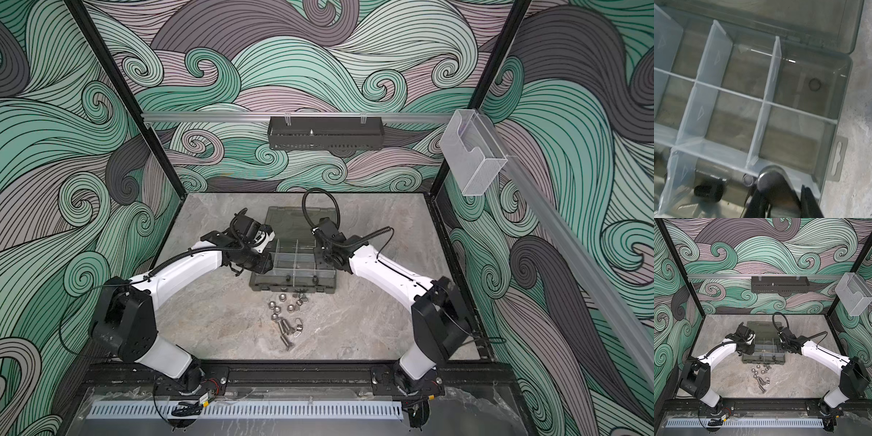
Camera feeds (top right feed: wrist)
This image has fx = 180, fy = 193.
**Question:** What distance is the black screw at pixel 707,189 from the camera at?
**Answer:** approximately 206mm

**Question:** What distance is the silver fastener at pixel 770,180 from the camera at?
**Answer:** approximately 83mm

